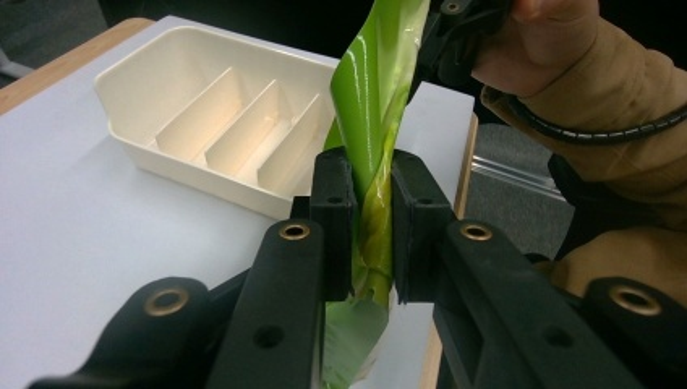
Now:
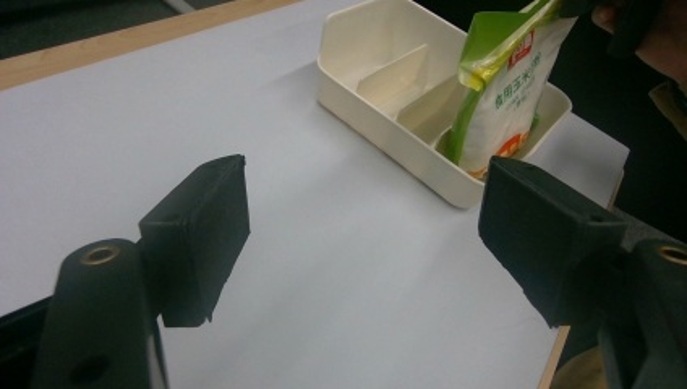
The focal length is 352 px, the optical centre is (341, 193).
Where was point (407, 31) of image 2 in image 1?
[210, 57]
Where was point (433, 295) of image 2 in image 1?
hidden
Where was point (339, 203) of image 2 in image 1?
[178, 276]
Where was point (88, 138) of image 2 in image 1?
out of view
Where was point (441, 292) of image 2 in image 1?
hidden
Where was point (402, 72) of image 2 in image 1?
[218, 102]
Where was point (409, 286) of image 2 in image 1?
hidden
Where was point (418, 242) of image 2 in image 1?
hidden
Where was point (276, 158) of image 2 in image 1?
[96, 251]
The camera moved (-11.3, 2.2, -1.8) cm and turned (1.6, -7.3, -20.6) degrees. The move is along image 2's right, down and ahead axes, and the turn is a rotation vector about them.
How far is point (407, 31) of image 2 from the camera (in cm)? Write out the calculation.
Same point in image 1: (210, 57)
Lens distortion: small
With the camera's turn undone = (210, 57) rotated by (-1.6, 7.3, 20.6) degrees = (311, 44)
Shift in x = 311 - 407 = -96 px
Pixels from centre = 311 - 341 = -30 px
Depth = (focal length × move right - pixels from centre × move ahead) / shift = (352 × (-11.3) - (-30) × (-1.8)) / (-96) = (-3977.6 - 54) / (-96) = -4031.6 / (-96) = 42.0 cm
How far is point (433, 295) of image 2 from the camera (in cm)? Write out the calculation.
Same point in image 1: hidden, so can't triangulate
Depth by eye ≈ 28.4 cm
